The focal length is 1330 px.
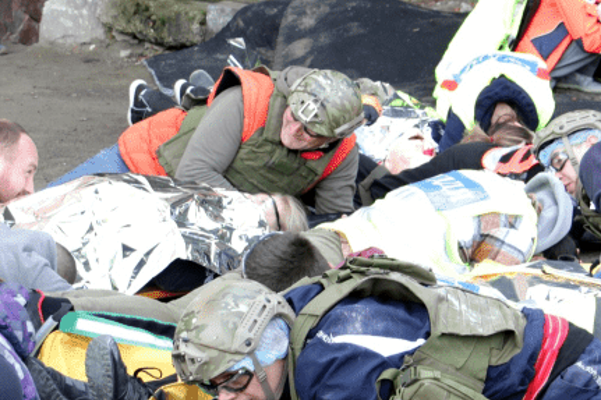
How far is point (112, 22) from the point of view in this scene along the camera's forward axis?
871cm

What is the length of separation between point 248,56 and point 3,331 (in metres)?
4.33

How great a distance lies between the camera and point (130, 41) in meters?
8.69

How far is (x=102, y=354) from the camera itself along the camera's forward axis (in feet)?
9.71

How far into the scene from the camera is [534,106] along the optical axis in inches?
226

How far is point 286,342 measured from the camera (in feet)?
8.97

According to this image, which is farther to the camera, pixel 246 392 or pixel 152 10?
pixel 152 10

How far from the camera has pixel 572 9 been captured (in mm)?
6585

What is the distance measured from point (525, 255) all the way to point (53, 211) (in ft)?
5.04

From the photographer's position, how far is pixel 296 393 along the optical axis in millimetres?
2766

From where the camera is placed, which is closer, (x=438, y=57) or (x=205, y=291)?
(x=205, y=291)

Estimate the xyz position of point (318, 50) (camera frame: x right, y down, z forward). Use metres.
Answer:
(0.10, -0.78, 7.06)

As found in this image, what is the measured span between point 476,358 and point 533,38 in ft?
13.7

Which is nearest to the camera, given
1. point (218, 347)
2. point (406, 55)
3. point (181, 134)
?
point (218, 347)

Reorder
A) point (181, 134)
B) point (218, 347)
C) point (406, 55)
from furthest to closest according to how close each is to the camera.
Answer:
point (406, 55), point (181, 134), point (218, 347)

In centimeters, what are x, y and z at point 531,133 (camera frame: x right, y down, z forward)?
(98, -28, 558)

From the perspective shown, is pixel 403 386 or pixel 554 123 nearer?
pixel 403 386

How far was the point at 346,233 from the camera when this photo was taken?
14.1ft

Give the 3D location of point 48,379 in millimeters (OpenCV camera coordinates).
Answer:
(-624, 446, 3323)

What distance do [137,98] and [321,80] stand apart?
4.95ft

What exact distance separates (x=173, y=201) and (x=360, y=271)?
1548mm

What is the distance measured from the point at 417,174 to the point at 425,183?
2.22ft

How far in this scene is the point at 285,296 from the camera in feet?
9.72
